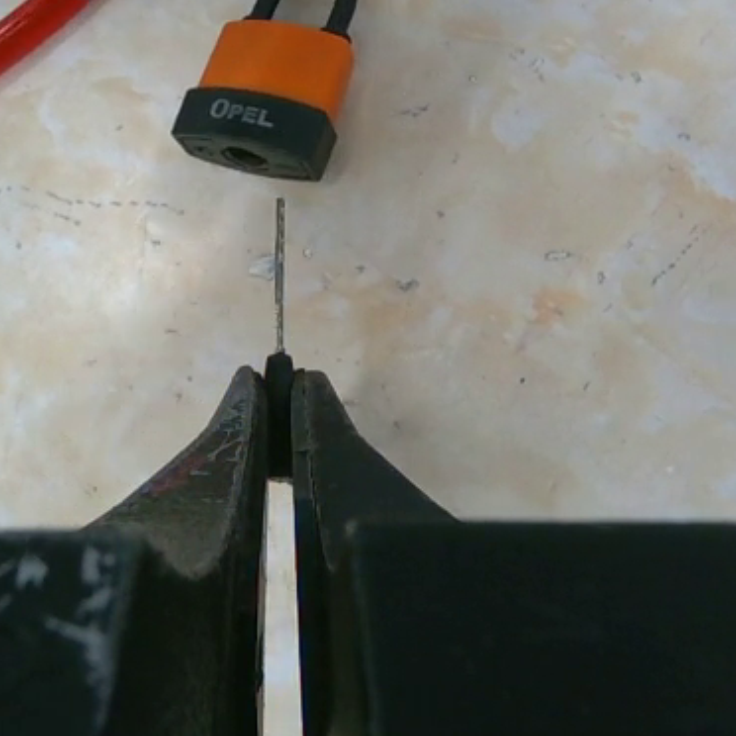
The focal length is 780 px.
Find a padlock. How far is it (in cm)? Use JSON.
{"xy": [260, 113], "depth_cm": 21.9}
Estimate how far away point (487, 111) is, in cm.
23.1
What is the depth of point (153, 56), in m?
0.26
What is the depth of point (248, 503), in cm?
8.7
